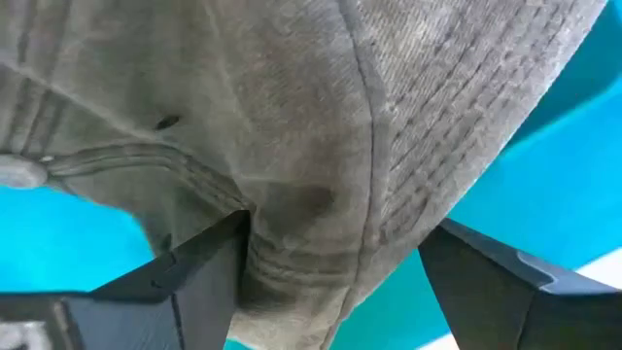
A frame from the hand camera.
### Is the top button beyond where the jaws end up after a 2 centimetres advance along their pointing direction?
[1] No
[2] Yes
1

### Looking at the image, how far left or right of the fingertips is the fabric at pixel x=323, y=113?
left by 0.8 centimetres

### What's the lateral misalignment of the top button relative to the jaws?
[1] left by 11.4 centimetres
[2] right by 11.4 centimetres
1

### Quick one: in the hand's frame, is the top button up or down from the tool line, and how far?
up by 1.7 centimetres

